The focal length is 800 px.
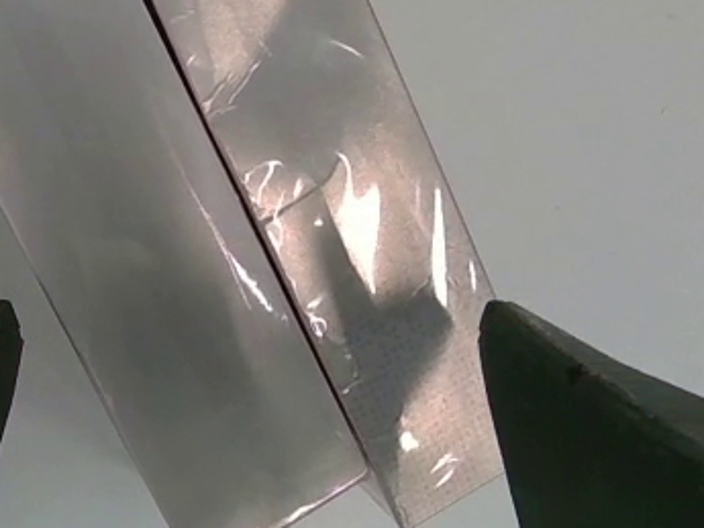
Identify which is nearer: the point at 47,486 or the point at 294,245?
the point at 294,245

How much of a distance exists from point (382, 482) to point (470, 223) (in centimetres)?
9.3

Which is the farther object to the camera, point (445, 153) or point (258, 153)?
point (445, 153)

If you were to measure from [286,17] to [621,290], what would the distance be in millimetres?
150

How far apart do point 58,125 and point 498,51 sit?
0.14 metres

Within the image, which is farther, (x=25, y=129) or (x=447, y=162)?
(x=447, y=162)

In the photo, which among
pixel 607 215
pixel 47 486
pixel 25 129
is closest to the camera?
pixel 25 129

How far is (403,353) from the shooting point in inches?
6.47

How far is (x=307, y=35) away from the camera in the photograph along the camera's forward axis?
0.15 metres

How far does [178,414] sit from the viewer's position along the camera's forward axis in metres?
0.15

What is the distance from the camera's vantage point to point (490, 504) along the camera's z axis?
0.24 m

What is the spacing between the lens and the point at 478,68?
0.23 metres

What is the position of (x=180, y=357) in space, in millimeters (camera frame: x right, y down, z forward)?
(-32, 17, 147)

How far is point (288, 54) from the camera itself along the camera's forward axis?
15.2cm

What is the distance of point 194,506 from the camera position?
0.490ft

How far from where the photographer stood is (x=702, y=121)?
0.26 metres

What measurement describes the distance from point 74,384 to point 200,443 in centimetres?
6.1

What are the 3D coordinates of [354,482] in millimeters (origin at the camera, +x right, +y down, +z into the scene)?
(0, 43, 162)

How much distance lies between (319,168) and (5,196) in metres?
0.06

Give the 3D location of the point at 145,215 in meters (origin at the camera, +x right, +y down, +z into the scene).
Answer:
(-0.038, -0.009, 0.143)

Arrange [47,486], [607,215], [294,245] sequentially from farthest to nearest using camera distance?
[607,215]
[47,486]
[294,245]

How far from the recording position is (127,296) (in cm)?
14.2

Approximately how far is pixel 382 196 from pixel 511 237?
88 mm
